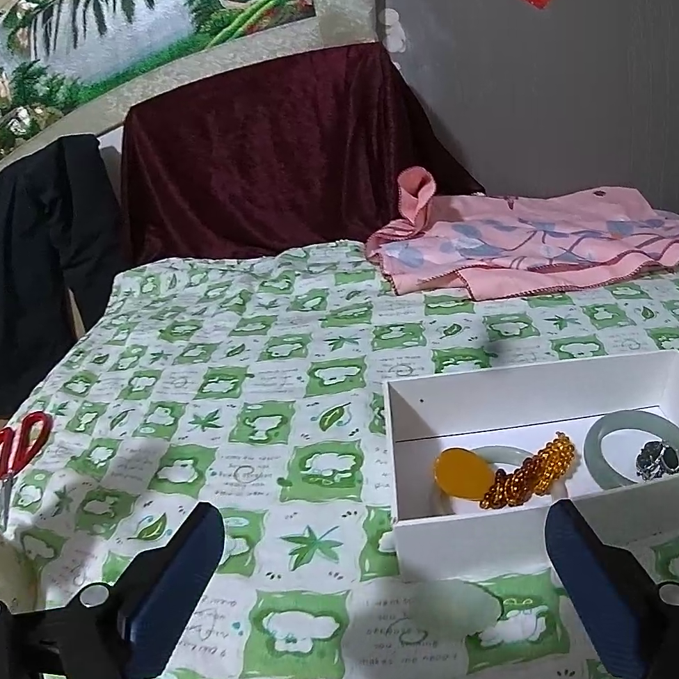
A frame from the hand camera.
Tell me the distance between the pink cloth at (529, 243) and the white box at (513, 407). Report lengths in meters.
Roughly 0.300 m
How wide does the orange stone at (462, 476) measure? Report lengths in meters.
Roughly 0.029 m
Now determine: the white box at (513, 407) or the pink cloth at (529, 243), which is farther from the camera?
The pink cloth
